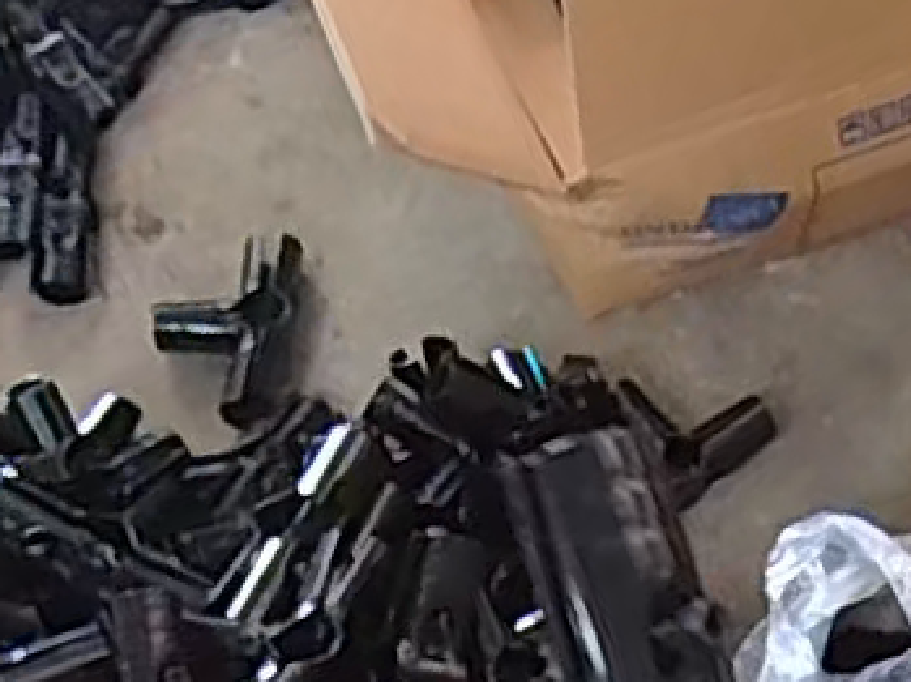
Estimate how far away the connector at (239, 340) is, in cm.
96.7
